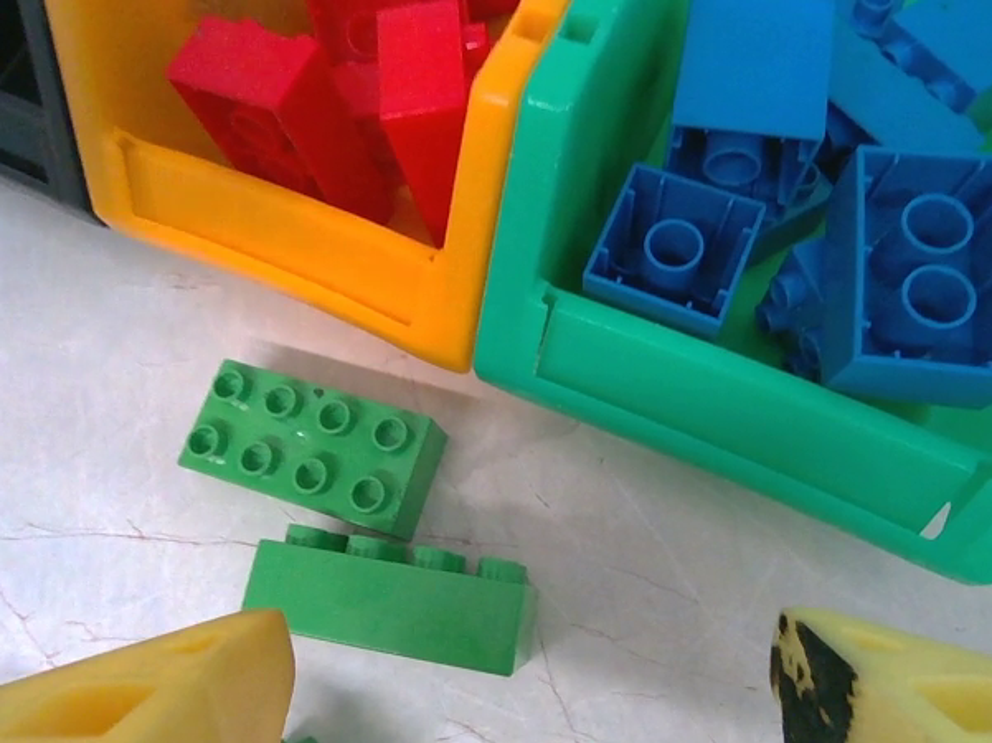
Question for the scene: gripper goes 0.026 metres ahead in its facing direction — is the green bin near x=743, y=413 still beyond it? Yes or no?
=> yes
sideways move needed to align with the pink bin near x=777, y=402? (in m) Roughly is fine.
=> no pink bin in this image
